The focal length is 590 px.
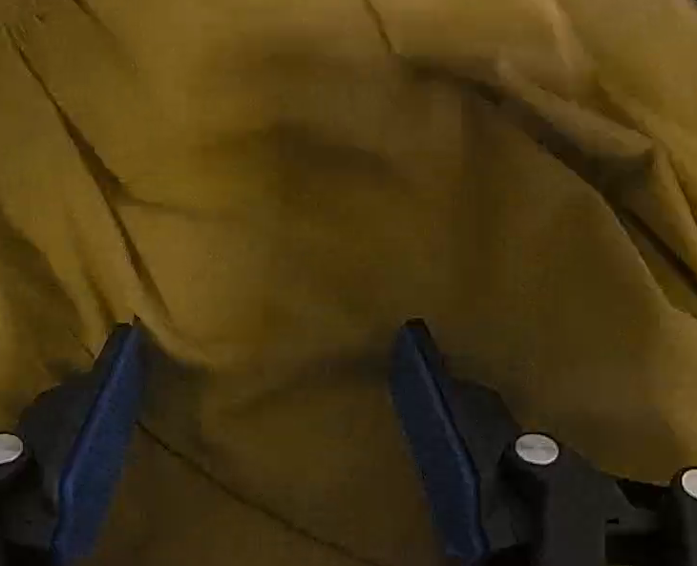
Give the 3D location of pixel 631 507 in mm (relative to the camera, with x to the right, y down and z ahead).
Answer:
(42, 34, 76)

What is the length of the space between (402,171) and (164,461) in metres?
0.080

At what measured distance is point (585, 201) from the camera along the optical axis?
4.55 inches

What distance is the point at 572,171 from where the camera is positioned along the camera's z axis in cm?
11.8

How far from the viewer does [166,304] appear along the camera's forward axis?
118 mm

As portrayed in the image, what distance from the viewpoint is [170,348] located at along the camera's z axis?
0.116 metres

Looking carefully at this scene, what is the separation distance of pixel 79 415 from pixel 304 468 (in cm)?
4.7

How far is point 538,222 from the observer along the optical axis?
0.386 feet

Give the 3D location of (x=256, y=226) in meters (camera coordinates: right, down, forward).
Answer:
(-0.019, -0.012, 0.123)

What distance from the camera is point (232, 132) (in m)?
0.122

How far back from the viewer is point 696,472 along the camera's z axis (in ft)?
0.250

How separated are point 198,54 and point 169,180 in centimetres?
2.8

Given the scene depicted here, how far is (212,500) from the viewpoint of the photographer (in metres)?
0.115

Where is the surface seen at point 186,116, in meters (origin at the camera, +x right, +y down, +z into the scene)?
(-0.035, -0.035, 0.119)

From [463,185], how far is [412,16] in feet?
0.128

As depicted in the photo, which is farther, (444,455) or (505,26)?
(505,26)

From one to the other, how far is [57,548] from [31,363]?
6.5 centimetres

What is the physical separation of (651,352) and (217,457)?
0.293ft

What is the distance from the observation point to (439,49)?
0.123 meters

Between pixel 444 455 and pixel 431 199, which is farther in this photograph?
pixel 431 199

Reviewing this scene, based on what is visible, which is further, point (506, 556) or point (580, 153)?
point (580, 153)
